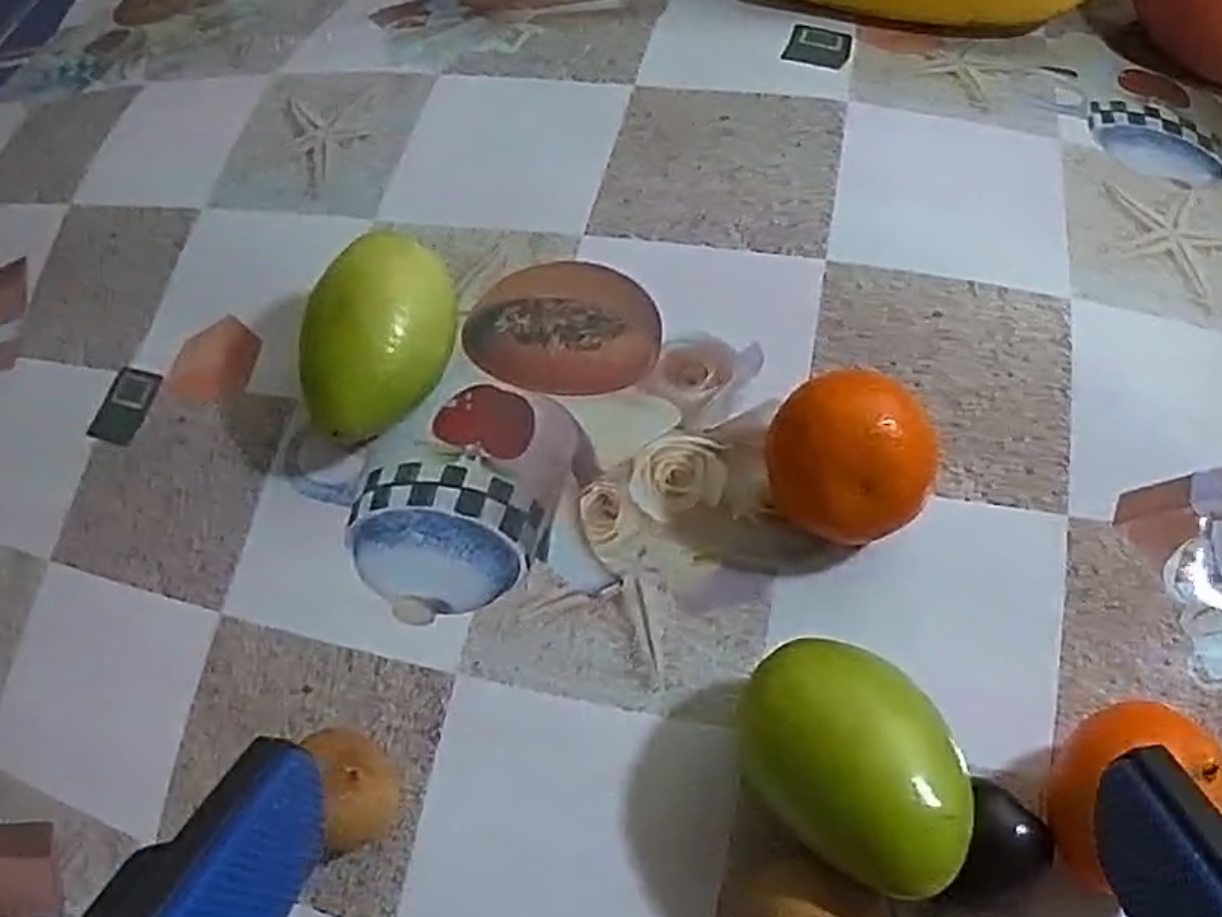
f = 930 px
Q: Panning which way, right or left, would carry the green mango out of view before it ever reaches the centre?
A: left
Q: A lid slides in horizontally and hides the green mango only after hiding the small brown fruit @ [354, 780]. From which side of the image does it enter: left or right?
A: left
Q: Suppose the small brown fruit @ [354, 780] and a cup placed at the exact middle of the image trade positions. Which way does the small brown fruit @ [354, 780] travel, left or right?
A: right
